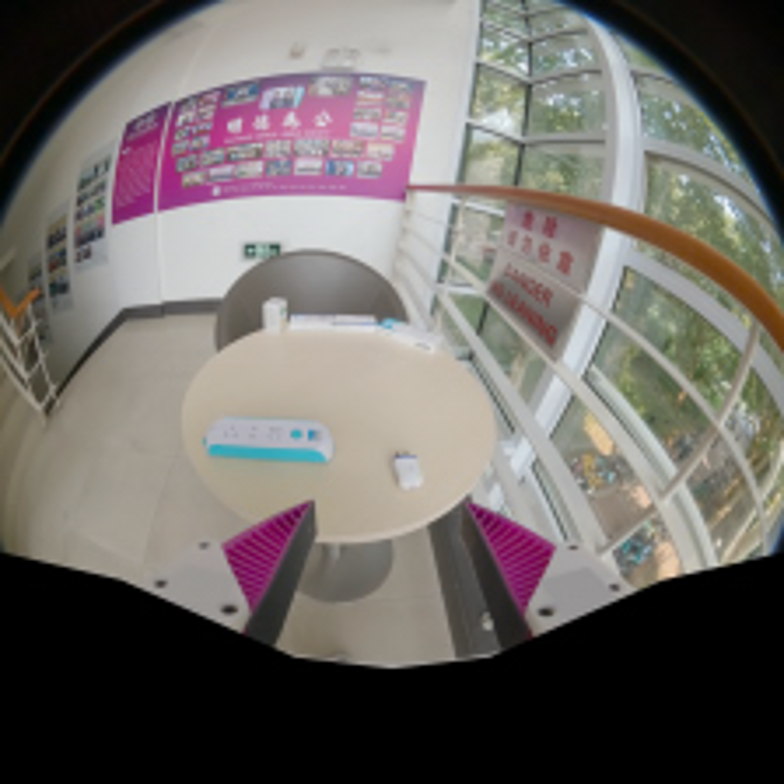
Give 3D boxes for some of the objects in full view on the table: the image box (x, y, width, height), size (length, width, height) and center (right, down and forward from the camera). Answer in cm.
1. white blue power strip: [203, 416, 129, 46]; [19.1, 5.8, 3.0]; [-17.9, 7.3, 41.2] cm

